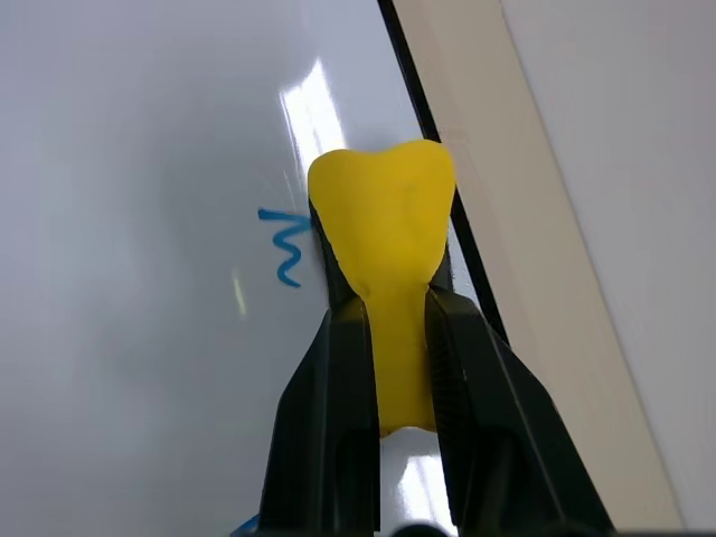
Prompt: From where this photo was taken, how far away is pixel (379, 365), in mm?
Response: ~93mm

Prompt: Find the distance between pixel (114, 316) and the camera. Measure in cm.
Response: ~11.9cm

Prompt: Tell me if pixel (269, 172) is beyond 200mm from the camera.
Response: no

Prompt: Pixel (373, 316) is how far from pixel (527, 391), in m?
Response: ~0.037m

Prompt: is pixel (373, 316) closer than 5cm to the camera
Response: no

